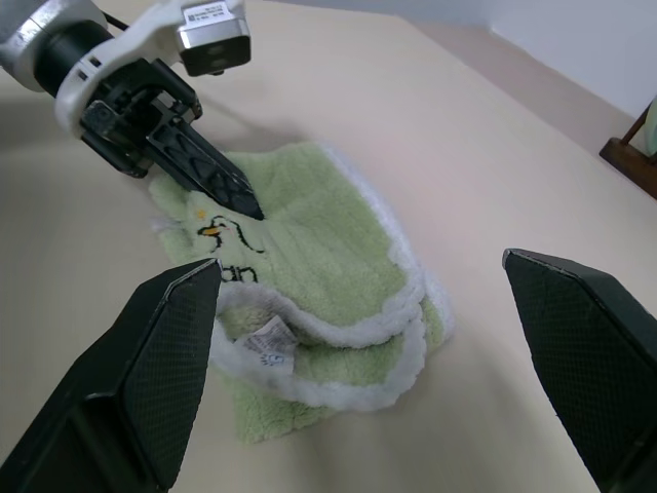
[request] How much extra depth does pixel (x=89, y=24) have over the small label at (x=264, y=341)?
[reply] 29 millimetres
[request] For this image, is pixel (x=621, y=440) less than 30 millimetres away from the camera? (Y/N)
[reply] N
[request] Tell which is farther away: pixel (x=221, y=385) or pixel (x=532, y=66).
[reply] pixel (x=532, y=66)
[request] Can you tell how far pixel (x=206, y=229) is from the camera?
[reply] 200 millimetres
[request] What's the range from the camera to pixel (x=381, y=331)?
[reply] 188 millimetres
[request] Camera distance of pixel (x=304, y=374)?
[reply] 174 millimetres
